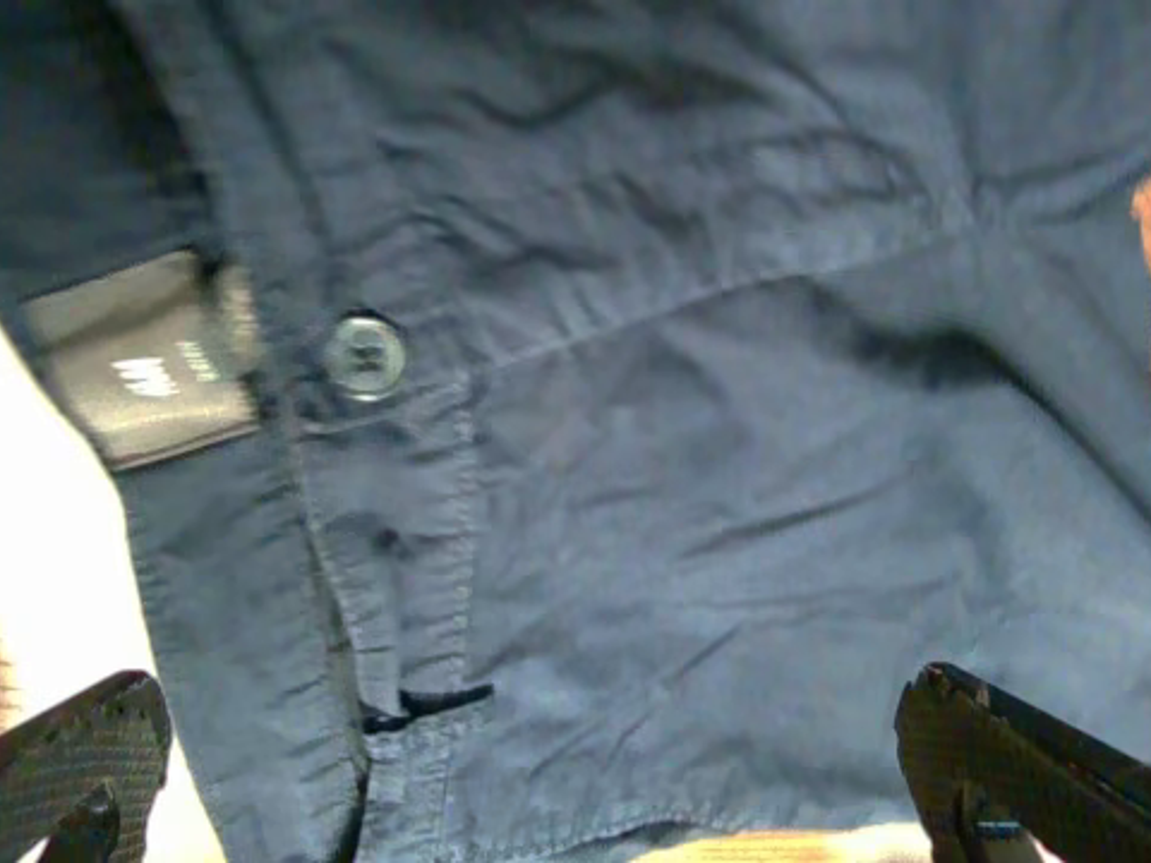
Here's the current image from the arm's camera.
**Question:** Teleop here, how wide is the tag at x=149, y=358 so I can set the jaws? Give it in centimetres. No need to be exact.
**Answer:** 4 centimetres

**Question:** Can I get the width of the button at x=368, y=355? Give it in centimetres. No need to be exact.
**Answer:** 2 centimetres

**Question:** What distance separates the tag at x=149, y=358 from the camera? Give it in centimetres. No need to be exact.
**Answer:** 16 centimetres

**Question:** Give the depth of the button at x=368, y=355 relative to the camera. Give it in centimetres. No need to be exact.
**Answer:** 18 centimetres

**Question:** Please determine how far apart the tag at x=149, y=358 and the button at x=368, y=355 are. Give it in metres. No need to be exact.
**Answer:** 0.05 metres

